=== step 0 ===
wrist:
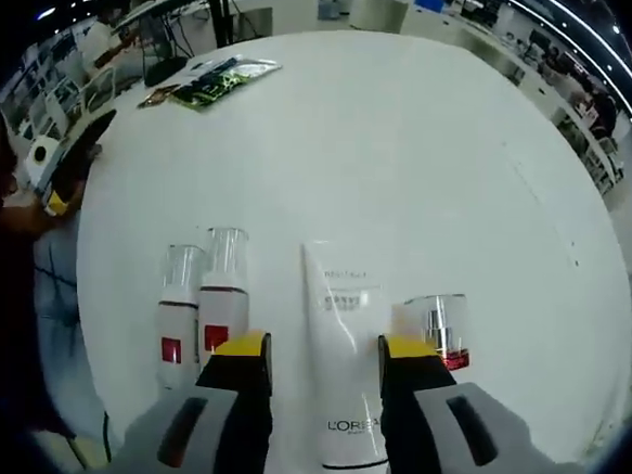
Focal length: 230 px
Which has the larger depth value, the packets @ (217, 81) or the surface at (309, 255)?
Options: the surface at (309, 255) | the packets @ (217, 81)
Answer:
the packets @ (217, 81)
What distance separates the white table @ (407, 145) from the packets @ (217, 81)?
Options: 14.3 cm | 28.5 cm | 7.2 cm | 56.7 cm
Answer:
28.5 cm
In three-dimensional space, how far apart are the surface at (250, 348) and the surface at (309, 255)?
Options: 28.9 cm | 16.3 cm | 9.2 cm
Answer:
9.2 cm
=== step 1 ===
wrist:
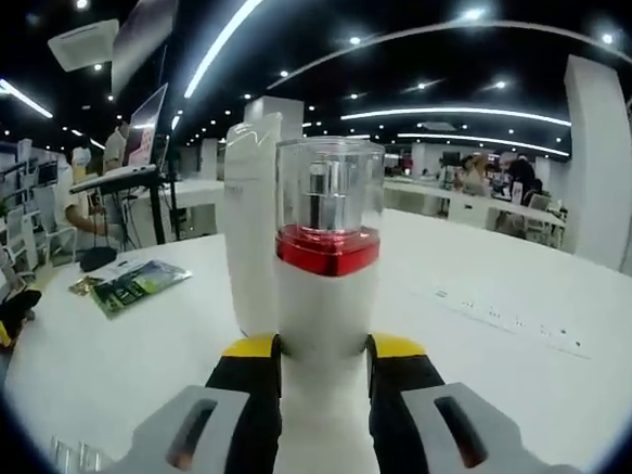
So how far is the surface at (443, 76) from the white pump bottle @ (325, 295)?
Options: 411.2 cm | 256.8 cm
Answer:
411.2 cm
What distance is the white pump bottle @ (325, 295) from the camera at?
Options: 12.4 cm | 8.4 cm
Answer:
8.4 cm
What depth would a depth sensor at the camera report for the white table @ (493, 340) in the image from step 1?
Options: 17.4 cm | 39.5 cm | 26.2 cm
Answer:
17.4 cm
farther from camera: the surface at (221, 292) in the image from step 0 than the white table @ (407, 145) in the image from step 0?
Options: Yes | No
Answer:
No
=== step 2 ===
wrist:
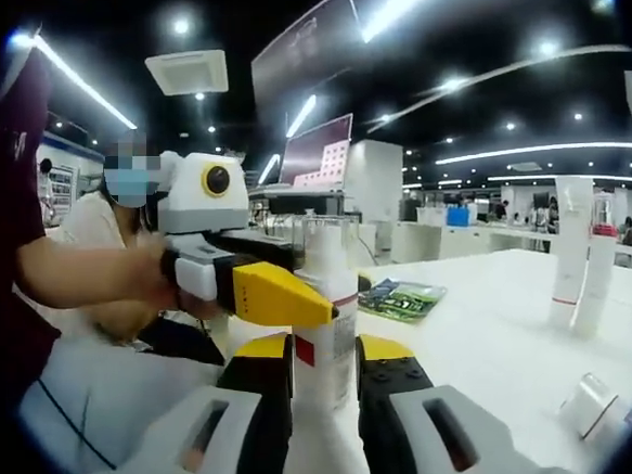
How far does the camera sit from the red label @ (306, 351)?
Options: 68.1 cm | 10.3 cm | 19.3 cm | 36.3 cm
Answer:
10.3 cm
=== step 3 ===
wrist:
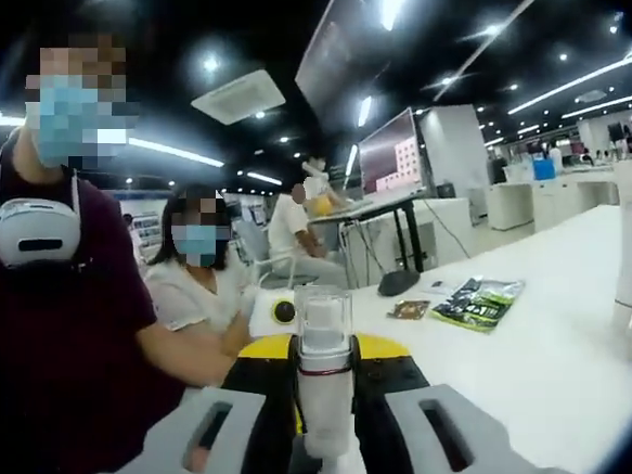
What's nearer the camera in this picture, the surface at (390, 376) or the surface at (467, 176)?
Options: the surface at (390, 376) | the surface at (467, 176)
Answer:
the surface at (390, 376)
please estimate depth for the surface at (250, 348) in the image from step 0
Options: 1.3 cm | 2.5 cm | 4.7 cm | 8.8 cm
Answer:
8.8 cm
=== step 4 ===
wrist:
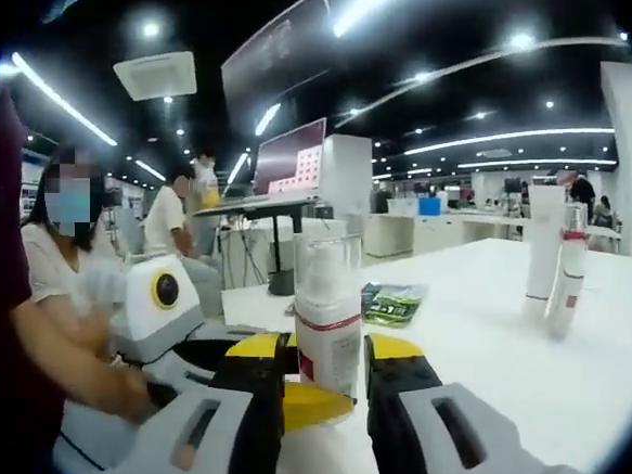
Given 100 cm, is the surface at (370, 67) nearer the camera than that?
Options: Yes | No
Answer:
No
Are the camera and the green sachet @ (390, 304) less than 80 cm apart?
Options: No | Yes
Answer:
Yes
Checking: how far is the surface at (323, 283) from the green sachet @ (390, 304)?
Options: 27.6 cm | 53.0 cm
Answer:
27.6 cm
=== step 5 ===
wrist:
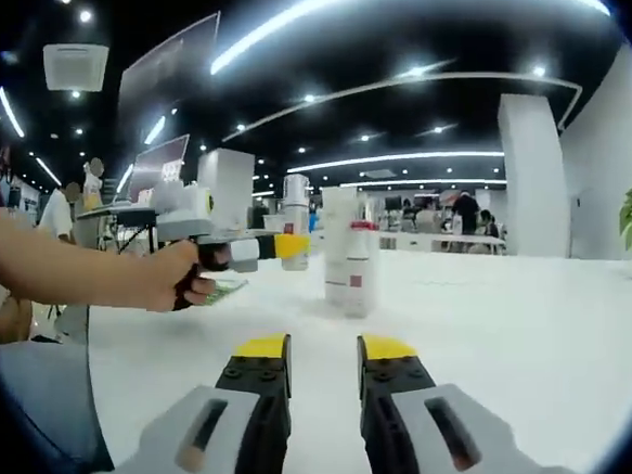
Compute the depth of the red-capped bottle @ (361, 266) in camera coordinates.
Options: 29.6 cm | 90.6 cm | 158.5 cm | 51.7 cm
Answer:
29.6 cm
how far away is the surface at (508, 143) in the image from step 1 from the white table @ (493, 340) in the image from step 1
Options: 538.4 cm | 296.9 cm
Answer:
538.4 cm
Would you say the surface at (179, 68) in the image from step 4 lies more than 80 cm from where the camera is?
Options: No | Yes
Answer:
Yes
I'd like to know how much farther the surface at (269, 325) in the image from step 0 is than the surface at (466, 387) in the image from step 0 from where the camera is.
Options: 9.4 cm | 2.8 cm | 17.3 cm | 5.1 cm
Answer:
9.4 cm
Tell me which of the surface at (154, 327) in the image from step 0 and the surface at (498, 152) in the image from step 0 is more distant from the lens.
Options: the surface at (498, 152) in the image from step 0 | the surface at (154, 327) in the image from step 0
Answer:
the surface at (498, 152) in the image from step 0
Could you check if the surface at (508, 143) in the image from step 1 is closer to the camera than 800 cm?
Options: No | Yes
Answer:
Yes
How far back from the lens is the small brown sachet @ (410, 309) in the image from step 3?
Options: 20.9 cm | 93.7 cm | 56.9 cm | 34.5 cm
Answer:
34.5 cm
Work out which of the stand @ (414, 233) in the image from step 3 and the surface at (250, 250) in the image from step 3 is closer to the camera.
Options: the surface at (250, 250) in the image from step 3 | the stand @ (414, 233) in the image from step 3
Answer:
the stand @ (414, 233) in the image from step 3
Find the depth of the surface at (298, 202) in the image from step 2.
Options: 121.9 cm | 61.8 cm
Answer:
61.8 cm
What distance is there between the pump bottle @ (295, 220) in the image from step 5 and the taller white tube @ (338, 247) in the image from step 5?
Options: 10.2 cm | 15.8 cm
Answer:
10.2 cm
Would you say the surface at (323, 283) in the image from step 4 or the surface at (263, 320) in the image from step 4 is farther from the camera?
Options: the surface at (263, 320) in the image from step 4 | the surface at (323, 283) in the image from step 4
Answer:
the surface at (263, 320) in the image from step 4
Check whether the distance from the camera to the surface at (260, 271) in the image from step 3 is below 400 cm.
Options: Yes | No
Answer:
Yes
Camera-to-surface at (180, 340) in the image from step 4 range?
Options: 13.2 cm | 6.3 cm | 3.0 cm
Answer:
13.2 cm
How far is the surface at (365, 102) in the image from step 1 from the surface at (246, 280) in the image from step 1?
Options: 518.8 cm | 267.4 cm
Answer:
518.8 cm
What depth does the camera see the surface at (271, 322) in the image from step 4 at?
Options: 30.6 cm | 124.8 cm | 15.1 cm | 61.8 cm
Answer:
30.6 cm
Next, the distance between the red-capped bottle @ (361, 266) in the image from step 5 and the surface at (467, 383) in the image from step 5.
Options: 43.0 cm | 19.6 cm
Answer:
19.6 cm
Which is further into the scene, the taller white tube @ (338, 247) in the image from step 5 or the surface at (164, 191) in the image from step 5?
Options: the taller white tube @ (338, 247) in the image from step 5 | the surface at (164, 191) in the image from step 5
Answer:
the taller white tube @ (338, 247) in the image from step 5
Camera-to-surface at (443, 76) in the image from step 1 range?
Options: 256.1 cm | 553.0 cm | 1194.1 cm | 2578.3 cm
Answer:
256.1 cm
